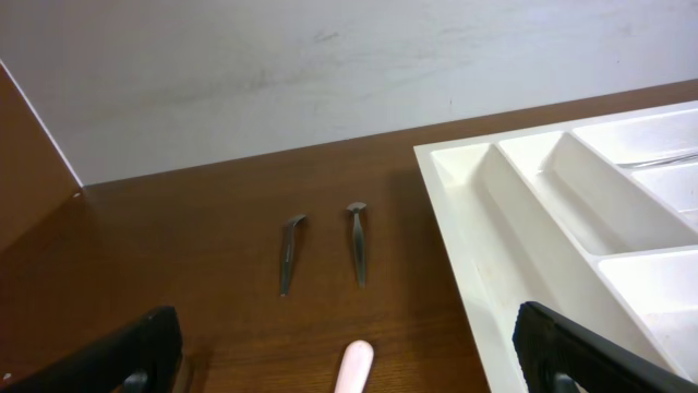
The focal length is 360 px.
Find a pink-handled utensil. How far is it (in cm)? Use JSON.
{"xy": [357, 359], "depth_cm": 25.7}
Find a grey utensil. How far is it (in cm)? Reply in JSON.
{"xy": [357, 206], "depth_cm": 43.1}
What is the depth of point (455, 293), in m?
0.300
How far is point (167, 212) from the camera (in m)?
0.515
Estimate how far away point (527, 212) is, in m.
0.324
